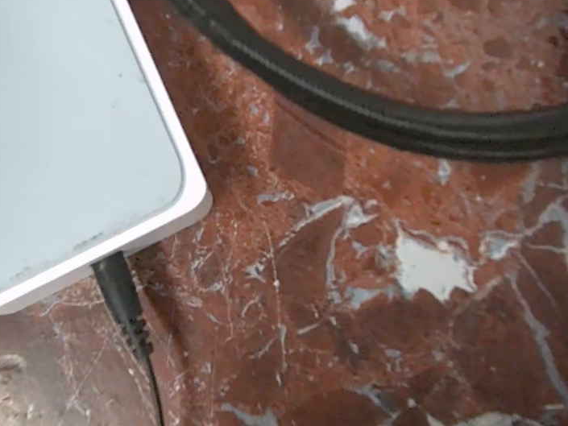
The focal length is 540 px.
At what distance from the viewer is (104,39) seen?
0.413 ft

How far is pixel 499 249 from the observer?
14.9cm

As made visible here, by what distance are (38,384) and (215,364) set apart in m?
0.05

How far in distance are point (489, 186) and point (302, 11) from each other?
0.07 meters

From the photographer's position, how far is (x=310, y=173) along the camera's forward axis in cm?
14.8

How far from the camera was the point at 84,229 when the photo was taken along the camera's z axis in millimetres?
121

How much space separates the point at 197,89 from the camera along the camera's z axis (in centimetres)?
14.9

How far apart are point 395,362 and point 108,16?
0.11 metres

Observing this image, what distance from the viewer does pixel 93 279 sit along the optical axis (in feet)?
0.46

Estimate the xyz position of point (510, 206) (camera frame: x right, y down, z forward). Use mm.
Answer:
(57, -1, 150)

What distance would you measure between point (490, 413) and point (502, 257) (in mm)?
37

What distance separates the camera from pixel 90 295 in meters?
0.14

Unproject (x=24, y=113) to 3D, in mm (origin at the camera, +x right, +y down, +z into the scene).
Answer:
(-62, -22, 123)

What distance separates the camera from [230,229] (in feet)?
0.47

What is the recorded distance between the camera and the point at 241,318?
143 mm

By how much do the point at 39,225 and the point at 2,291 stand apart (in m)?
0.02

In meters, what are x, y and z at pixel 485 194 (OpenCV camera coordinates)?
(0.051, -0.004, 0.150)

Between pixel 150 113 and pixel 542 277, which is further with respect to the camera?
pixel 542 277

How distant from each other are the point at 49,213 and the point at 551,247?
0.411 ft
